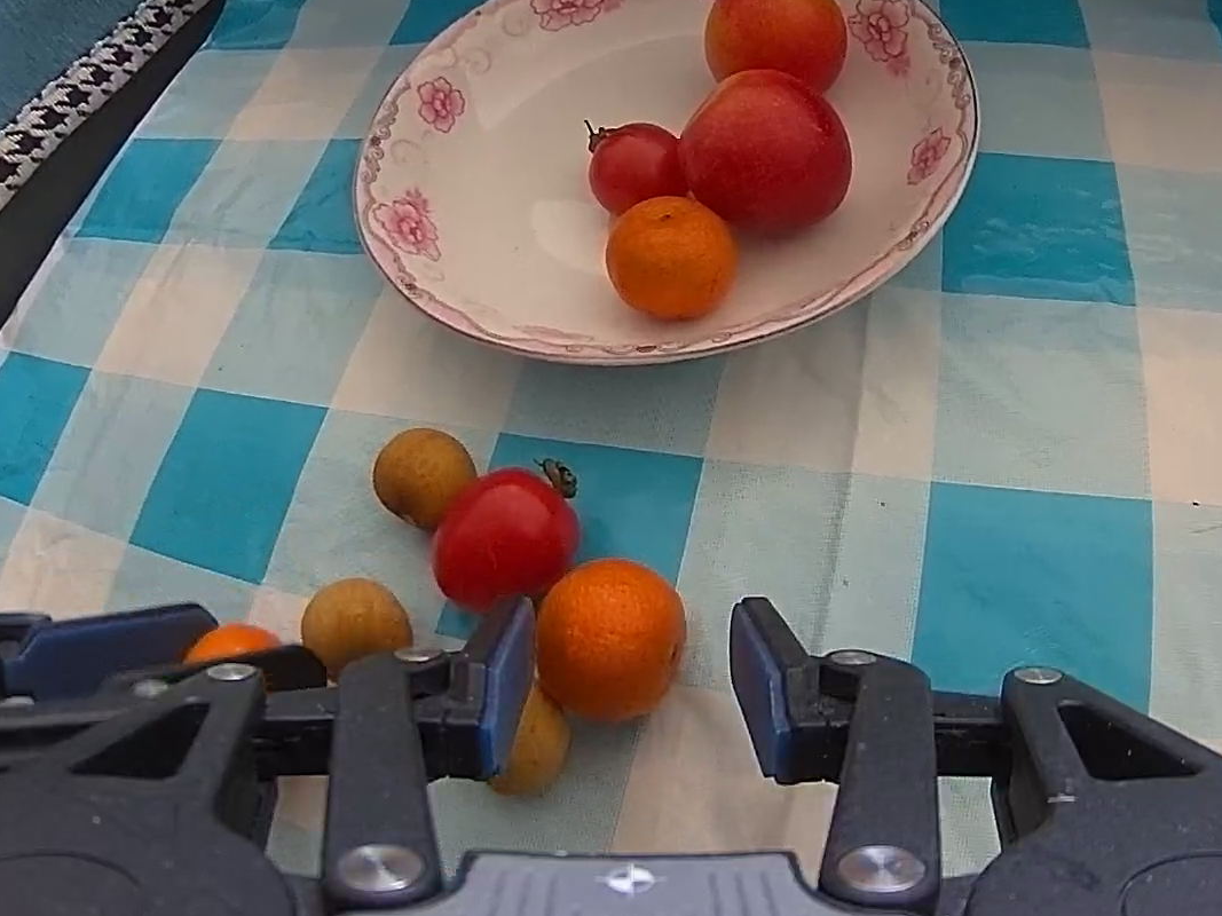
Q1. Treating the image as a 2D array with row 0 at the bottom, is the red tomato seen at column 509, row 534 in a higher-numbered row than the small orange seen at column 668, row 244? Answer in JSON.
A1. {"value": "no"}

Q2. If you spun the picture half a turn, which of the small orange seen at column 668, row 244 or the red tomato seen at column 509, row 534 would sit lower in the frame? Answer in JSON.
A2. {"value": "the small orange"}

